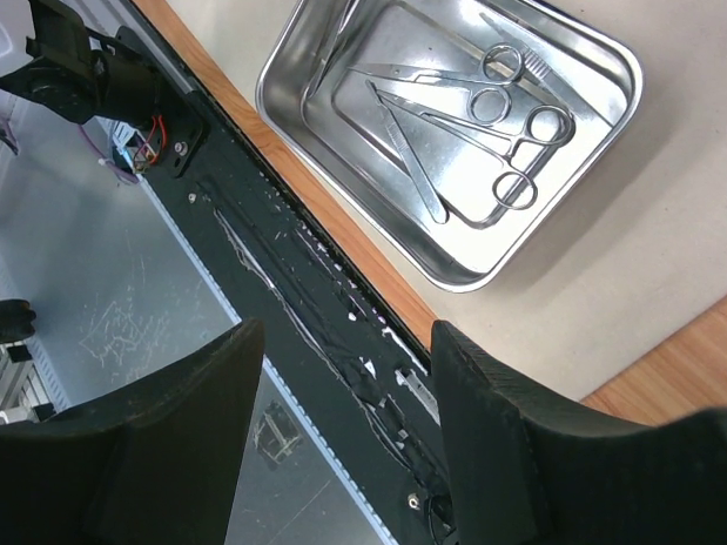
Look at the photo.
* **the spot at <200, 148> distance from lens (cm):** 46.5
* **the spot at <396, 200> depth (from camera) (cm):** 34.3
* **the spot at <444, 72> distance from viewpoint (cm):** 31.8
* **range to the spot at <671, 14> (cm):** 24.7
